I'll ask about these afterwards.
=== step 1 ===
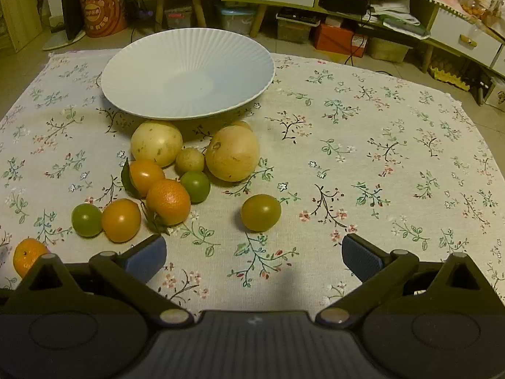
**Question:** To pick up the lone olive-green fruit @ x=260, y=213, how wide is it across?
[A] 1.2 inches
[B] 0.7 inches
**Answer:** [A]

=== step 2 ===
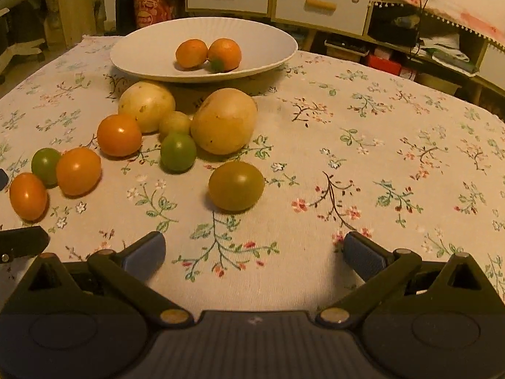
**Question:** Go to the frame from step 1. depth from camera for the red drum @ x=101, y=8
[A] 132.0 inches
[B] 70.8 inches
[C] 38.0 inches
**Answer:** [C]

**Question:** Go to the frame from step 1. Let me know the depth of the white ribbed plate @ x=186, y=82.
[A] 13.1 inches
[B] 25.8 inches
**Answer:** [A]

